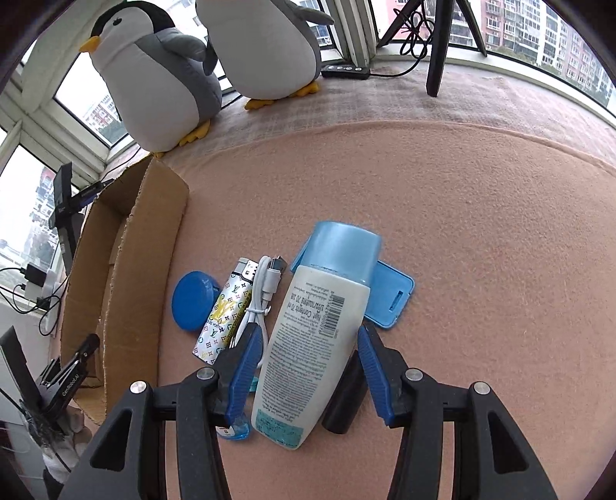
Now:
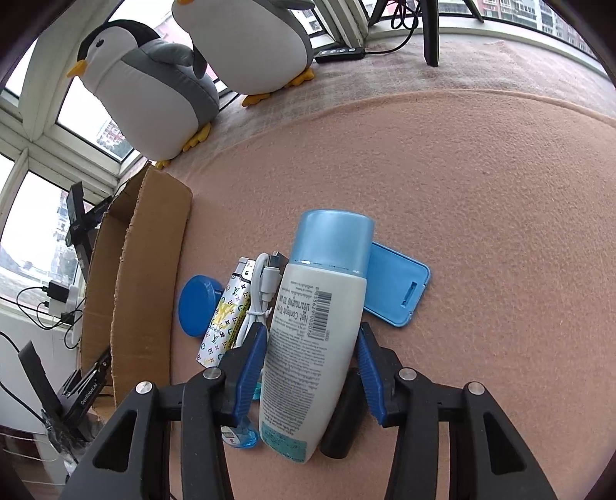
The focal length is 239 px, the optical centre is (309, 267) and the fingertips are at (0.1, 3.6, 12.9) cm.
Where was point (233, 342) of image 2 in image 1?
[232, 337]
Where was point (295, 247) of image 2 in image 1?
[306, 252]
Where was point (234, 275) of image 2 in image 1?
[234, 274]
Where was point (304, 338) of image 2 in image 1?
[315, 334]
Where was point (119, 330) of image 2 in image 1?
[112, 321]
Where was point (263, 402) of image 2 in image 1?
[262, 392]
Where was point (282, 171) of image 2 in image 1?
[283, 180]
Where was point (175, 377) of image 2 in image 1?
[164, 371]
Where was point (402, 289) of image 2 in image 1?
[390, 296]
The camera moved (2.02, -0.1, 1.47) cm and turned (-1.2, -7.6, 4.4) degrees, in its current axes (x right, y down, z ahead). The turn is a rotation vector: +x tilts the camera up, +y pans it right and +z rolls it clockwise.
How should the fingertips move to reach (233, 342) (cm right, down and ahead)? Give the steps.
Same point in image 1: (232, 337)
Lens distortion: small
Corrected for the turn = (232, 337) rotated by (1.2, 7.6, -4.4) degrees = (271, 334)
Parallax in x = 271 − 233 = 38 px
Pixels from centre = 271 − 309 = -38 px
Depth = (focal length × move right − pixels from centre × move ahead) ÷ parallax = (239 × 2.02 − (-38) × 1.47) ÷ 38 = (482.78 − (-55.86)) ÷ 38 = 538.64 ÷ 38 = 14.2 cm
Right of the camera ≈ -4.8 cm
Down from the camera ≈ 4.8 cm
Offset = (right, down, depth) − fingertips = (-4.8, 4.8, 14.2) − (0.1, 3.6, 12.9) = (-4.9, 1.2, 1.3) cm
Between the fingers? maybe
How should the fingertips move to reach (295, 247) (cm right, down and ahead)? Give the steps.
Same point in image 1: (306, 252)
Lens distortion: small
Corrected for the turn = (306, 252) rotated by (1.2, 7.6, -4.4) degrees = (336, 246)
Parallax in x = 336 − 295 = 41 px
Pixels from centre = 336 − 309 = 27 px
Depth = (focal length × move right − pixels from centre × move ahead) ÷ parallax = (239 × 2.02 − 27 × 1.47) ÷ 41 = (482.78 − 39.69) ÷ 41 = 443.09 ÷ 41 = 10.8 cm
Right of the camera = (x − centre x) × depth ÷ focal length = (295 − 309) × 10.8 ÷ 239 = -0.6 cm
Down from the camera = (y − centre y) × depth ÷ focal length = (247 − 267) × 10.8 ÷ 239 = -0.9 cm
Offset = (right, down, depth) − fingertips = (-0.6, -0.9, 10.8) − (0.1, 3.6, 12.9) = (-0.7, -4.5, -2.1) cm
Between the fingers? no
